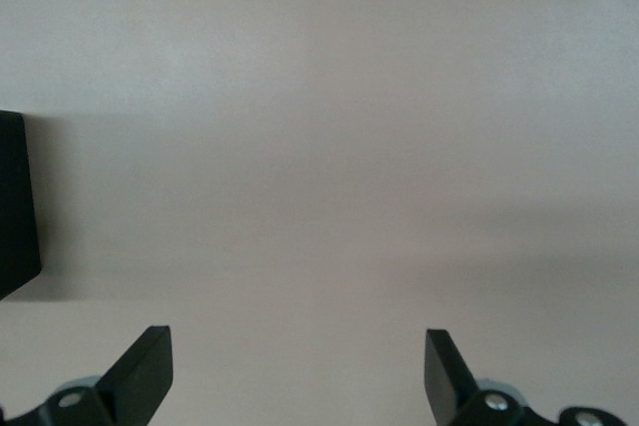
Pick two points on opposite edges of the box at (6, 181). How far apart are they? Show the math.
Actual size ~ 22.3 cm
Edge pixels: (6, 112), (6, 297)
Size in the image = 297 - 112 = 185 px
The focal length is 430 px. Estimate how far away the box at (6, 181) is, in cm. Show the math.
Distance from the camera = focal length * actual size / size in the image = 430 * 22.3 / 185 = 51.8 cm
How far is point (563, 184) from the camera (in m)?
0.540
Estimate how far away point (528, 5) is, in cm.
50.8
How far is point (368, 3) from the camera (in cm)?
51.5
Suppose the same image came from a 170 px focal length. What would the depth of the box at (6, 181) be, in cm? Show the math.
Distance from the camera = focal length * actual size / size in the image = 170 * 22.3 / 185 = 20.5 cm
